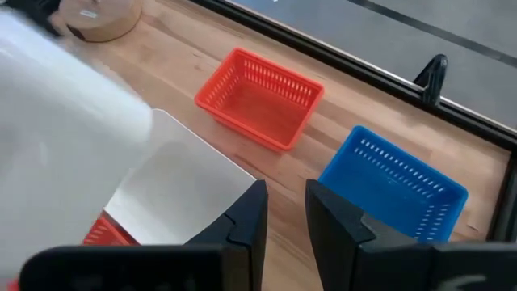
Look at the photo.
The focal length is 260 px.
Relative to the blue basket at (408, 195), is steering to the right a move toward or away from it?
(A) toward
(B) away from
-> A
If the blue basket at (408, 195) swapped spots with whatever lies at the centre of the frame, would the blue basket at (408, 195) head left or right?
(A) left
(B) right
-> A
